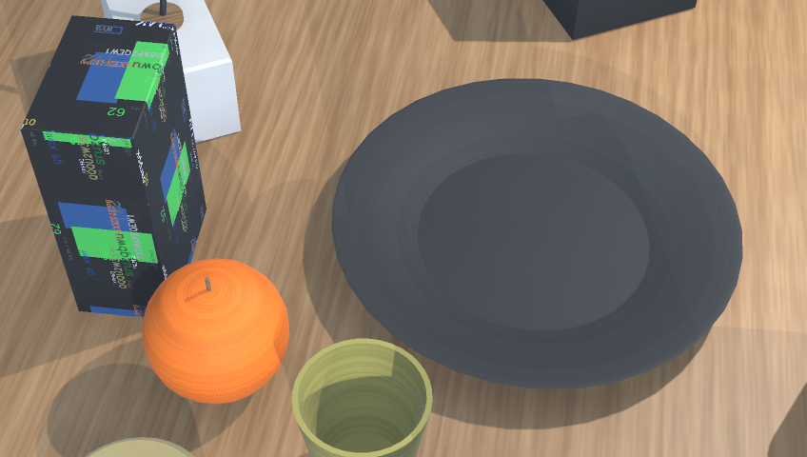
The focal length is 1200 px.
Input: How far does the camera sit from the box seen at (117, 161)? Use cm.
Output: 63.7
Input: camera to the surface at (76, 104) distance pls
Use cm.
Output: 63.8
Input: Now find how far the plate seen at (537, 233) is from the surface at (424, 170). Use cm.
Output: 9.0
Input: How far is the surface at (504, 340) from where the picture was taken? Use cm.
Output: 72.8
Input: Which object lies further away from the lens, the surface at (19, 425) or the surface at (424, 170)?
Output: surface at (424, 170)
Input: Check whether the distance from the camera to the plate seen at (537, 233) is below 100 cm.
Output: yes
